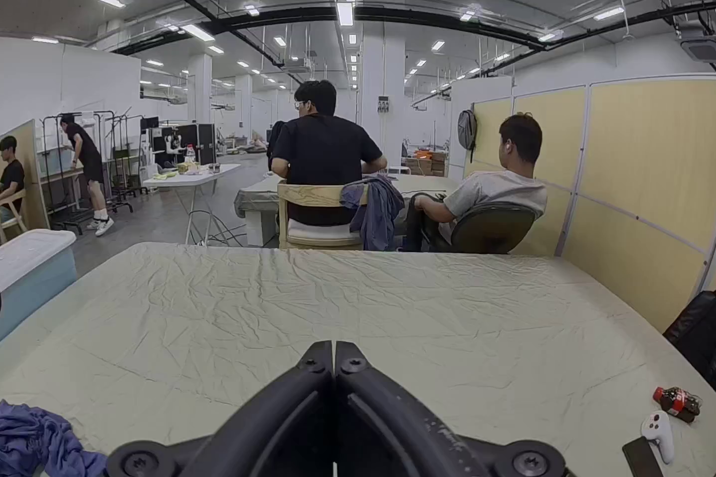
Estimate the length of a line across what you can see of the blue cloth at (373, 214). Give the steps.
True size ≈ 27.8 cm
Opposite edges: (350, 223), (404, 204)
Size in the image = √((404 - 350)² + (223 - 204)²) = 57 px
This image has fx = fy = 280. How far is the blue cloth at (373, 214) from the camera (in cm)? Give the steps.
Depth = focal length × true size / size in the image = 280 × 27.8 / 57 = 136.6 cm
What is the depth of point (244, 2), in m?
5.015
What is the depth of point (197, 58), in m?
6.144
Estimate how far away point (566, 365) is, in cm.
46.5
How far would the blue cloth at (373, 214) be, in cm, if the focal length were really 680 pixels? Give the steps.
Depth = focal length × true size / size in the image = 680 × 27.8 / 57 = 331.6 cm
